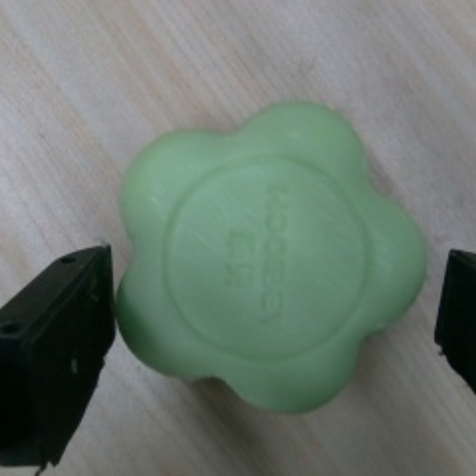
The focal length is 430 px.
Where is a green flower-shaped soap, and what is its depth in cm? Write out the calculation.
Pixel: (270, 256)
Edges: (266, 409), (278, 103)
Size in the image = √((278 − 266)² + (409 − 103)²) = 306 px
Real size ≈ 6.0 cm
Depth = focal length × real size ÷ size in the image = 430 × 6.0 ÷ 306 = 8.4 cm
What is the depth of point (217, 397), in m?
0.12
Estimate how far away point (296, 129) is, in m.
0.08
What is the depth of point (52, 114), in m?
0.11
